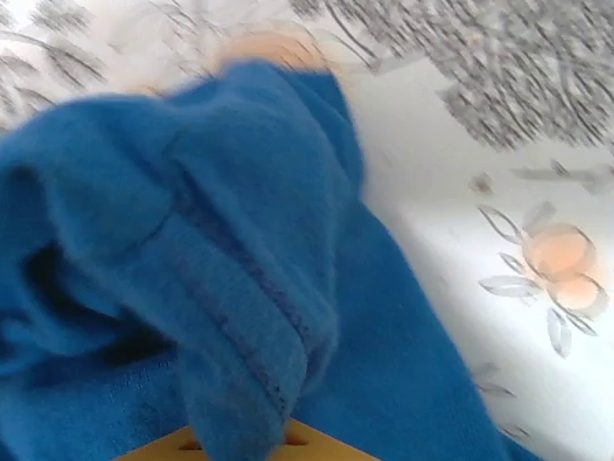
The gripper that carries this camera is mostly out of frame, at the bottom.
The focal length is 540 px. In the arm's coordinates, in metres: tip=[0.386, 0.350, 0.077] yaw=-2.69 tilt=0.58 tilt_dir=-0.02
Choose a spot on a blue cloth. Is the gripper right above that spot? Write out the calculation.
Blue cloth: at (136, 268)
Going straight down, the gripper lands at: (295, 391)
Error right in the picture ≈ -0.005 m
Error up in the picture ≈ 0.035 m
Picture right, in the arm's axes = (cos(yaw), sin(yaw)) = (cos(-2.69), sin(-2.69)) = (-0.900, -0.436)
Picture up, in the arm's axes = (-sin(yaw), cos(yaw)) = (0.436, -0.900)
Move = error right × picture right + error up × picture up = -0.005 × (-0.900, -0.436) + 0.035 × (0.436, -0.900) = (0.020, -0.029) m
Goal = tip + move = (0.386, 0.350) + (0.020, -0.029) = (0.406, 0.321) m
Distance to move = √(0.020² + (-0.029)²) = 0.035 m
Lined up (within 0.02 m)? 0.035 ≥ 0.02, so no
